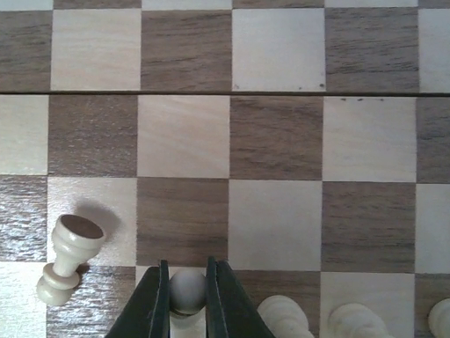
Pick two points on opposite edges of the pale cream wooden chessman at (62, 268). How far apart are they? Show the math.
Physical span ≈ 2.9 cm
Opposite edges: (46, 304), (85, 219)
Apparent span = sqrt((85 - 46)^2 + (304 - 219)^2) = 94 px
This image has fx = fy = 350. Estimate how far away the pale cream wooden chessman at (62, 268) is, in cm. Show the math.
Distance from the camera = focal length * physical span / apparent span = 350 * 2.9 / 94 = 10.8 cm
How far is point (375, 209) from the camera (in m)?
0.112
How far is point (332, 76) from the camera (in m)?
0.113
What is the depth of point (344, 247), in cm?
11.2
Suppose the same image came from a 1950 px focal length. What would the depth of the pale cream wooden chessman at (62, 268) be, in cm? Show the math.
Distance from the camera = focal length * physical span / apparent span = 1950 * 2.9 / 94 = 60.2 cm
